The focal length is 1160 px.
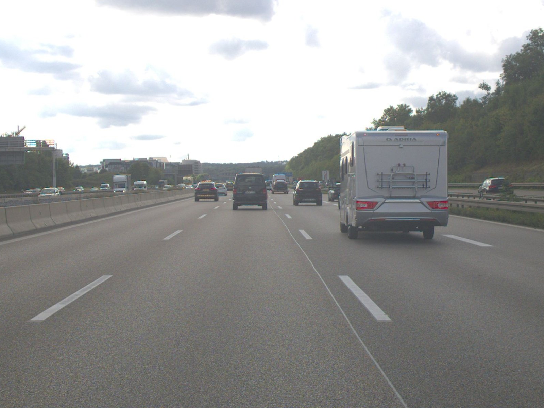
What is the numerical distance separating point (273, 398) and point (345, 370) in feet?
4.56

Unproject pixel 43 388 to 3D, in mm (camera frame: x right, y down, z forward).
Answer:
(-1658, 1333, 8454)

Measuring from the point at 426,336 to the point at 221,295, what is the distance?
4.41 m

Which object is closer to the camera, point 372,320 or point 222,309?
point 372,320

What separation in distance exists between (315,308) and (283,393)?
552 centimetres

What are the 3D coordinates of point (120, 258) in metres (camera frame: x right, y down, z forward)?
(-2.88, 1.03, 22.22)

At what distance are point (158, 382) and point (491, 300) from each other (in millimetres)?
6936

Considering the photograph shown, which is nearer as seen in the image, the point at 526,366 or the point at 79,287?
the point at 526,366

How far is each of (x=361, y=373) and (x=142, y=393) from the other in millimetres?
1836

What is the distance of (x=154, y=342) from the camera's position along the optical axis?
10.9m

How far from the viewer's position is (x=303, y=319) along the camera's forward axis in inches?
501

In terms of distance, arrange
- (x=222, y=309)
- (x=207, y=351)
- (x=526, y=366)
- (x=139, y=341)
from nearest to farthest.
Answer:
(x=526, y=366) < (x=207, y=351) < (x=139, y=341) < (x=222, y=309)

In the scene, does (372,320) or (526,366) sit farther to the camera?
(372,320)

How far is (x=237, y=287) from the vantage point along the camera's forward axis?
637 inches

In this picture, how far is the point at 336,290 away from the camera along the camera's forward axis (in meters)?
16.0

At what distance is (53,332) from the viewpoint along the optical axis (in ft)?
37.9

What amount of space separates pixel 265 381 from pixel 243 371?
528 mm

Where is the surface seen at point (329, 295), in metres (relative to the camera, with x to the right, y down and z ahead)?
(0.76, 1.19, 15.37)

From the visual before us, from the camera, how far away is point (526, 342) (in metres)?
10.9

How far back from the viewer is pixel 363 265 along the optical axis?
20.4 meters

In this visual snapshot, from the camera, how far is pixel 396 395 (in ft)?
26.9

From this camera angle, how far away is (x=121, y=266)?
20.1 m

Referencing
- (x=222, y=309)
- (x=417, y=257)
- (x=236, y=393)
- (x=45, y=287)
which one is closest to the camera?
(x=236, y=393)
